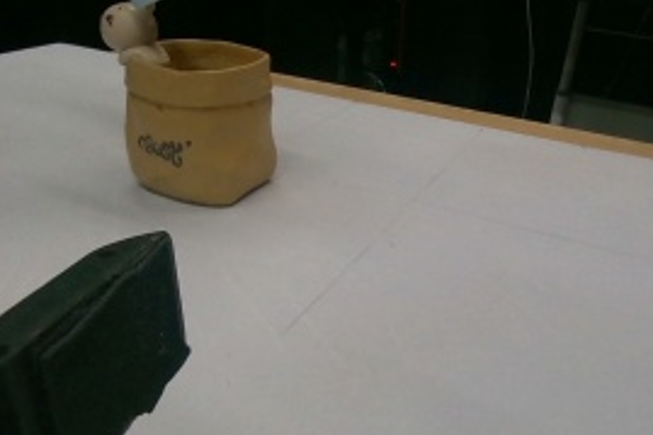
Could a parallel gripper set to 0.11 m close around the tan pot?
yes
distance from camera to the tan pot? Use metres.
0.274 m, roughly.
